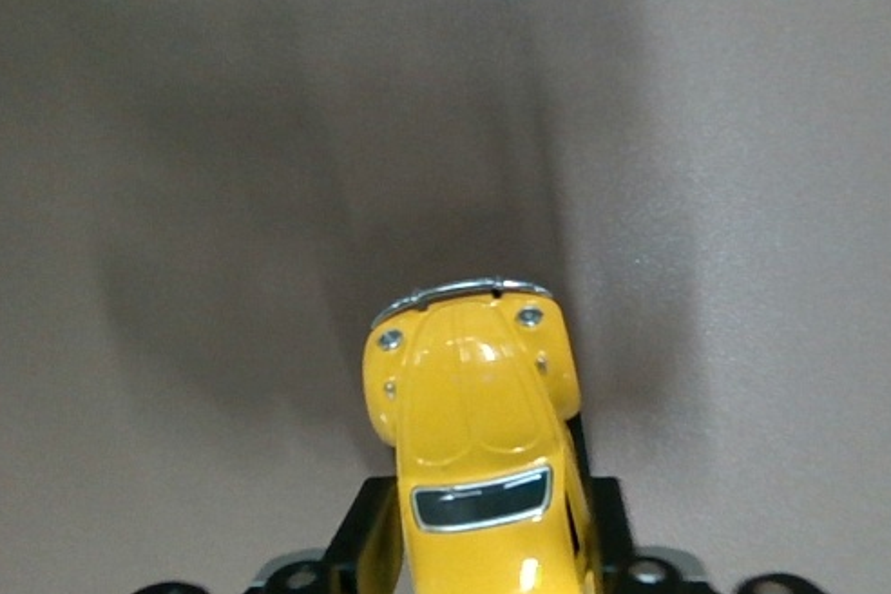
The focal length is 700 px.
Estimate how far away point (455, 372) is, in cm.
13.5
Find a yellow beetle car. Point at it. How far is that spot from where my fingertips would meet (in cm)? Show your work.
Where the fingertips would meet: pixel (492, 509), depth ≈ 16.4 cm
Yellow beetle car: pixel (471, 383), depth ≈ 13.5 cm
Ahead = object depth − fingertip depth = 13.5 − 16.4 = -2.9 cm
Right of the fingertips ≈ -0.2 cm
Down from the fingertips ≈ -3.5 cm
Distance = √(ahead² + right² + down²) = √((-2.9)² + (-0.2)² + (-3.5)²) = 4.5 cm
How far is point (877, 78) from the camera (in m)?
0.15
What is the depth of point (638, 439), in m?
0.17
